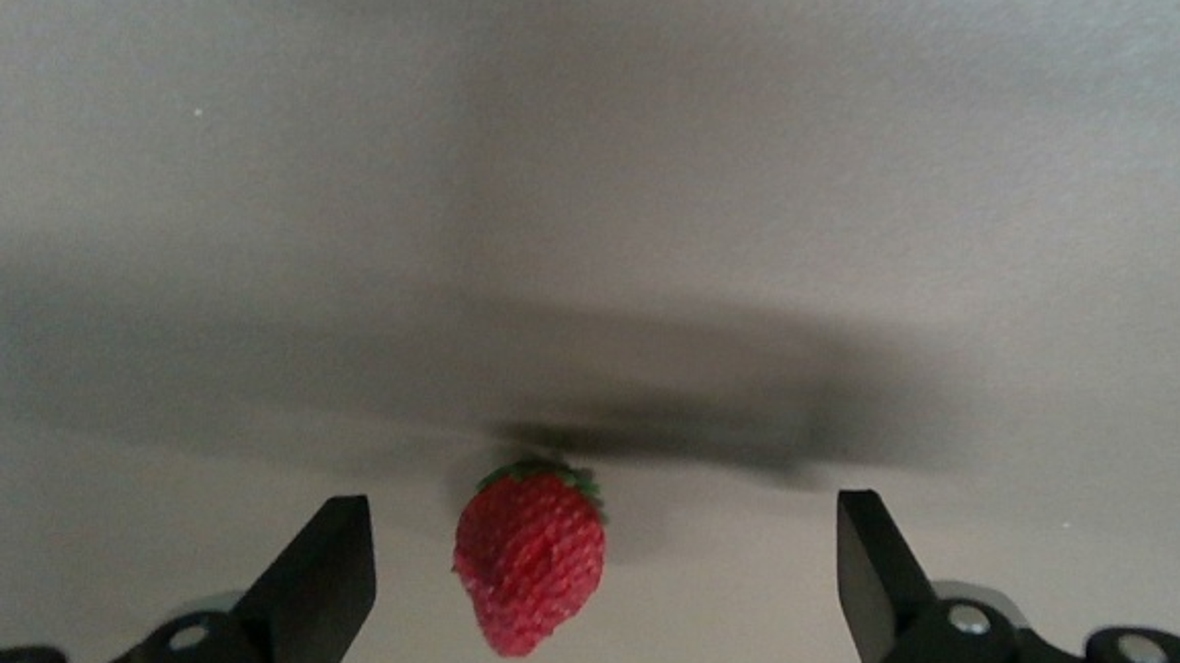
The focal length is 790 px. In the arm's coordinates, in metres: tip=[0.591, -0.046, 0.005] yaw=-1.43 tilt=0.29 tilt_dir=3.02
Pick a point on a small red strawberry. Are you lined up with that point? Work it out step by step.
Small red strawberry: at (527, 547)
Spot straight below the gripper: (606, 506)
Error right in the picture ~ -0.014 m
Error up in the picture ~ -0.001 m
Picture right, in the arm's axes = (cos(yaw), sin(yaw)) = (cos(-1.43), sin(-1.43)) = (0.140, -0.990)
Picture up, in the arm's axes = (-sin(yaw), cos(yaw)) = (0.990, 0.140)
Move = error right * picture right + error up * picture up = -0.014 * (0.140, -0.990) + (-0.001) * (0.990, 0.140) = (-0.003, 0.014) m
Goal = tip + move = (0.591, -0.046) + (-0.003, 0.014) = (0.588, -0.032) m
Length of the move = sqrt((-0.003)**2 + 0.014**2) = 0.014 m
Lined up (within 0.02 m)? 0.014 < 0.02, so yes
